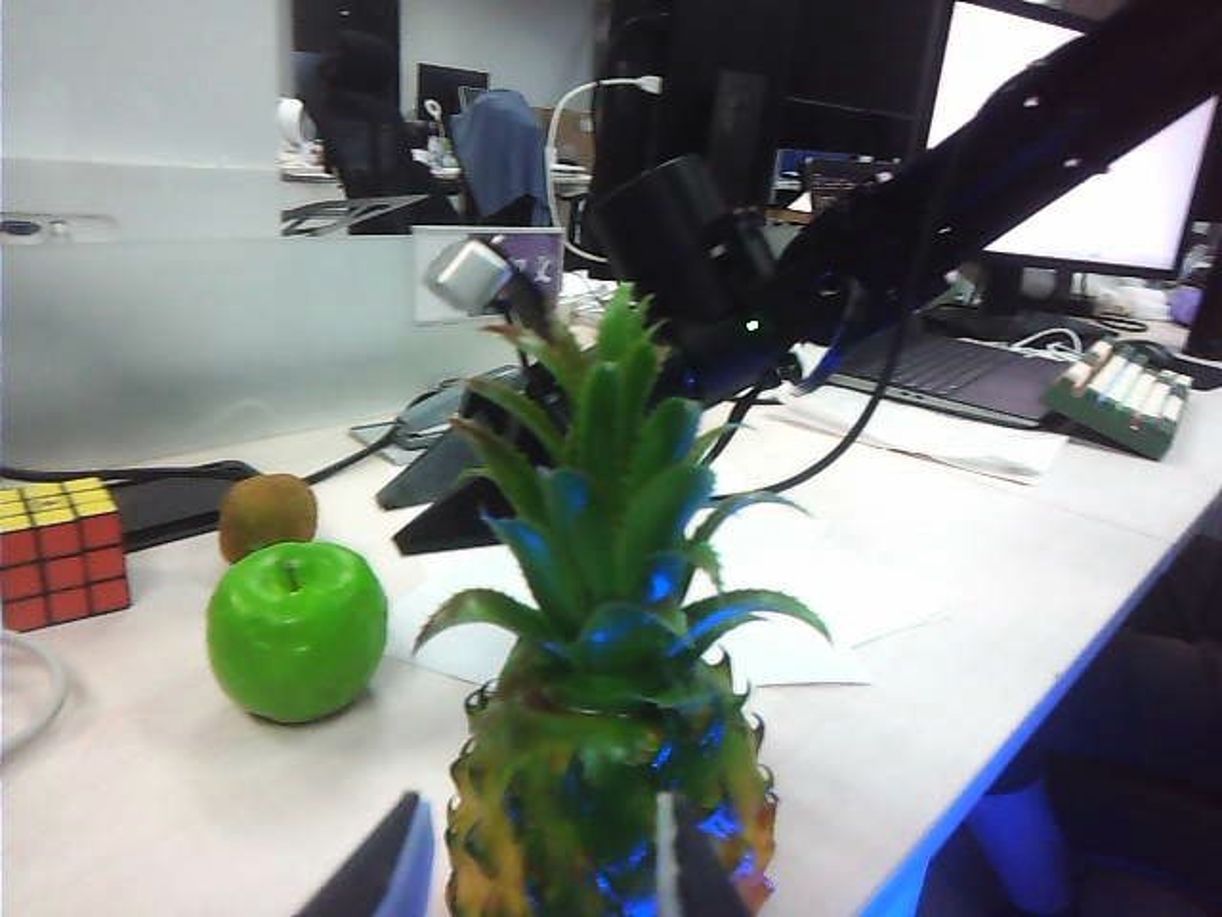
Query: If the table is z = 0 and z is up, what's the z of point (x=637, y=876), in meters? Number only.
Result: 0.091
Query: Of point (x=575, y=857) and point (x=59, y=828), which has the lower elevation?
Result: point (x=59, y=828)
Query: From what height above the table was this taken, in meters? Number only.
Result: 0.269
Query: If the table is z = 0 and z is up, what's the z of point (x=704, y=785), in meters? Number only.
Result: 0.108
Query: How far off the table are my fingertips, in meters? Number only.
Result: 0.198
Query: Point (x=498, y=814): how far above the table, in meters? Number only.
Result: 0.096
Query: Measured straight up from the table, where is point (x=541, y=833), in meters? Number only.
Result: 0.098
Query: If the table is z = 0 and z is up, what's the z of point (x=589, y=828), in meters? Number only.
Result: 0.102
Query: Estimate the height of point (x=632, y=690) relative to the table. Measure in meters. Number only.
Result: 0.132
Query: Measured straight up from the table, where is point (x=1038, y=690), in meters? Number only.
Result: 0.000
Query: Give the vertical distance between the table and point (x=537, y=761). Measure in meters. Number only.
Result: 0.113
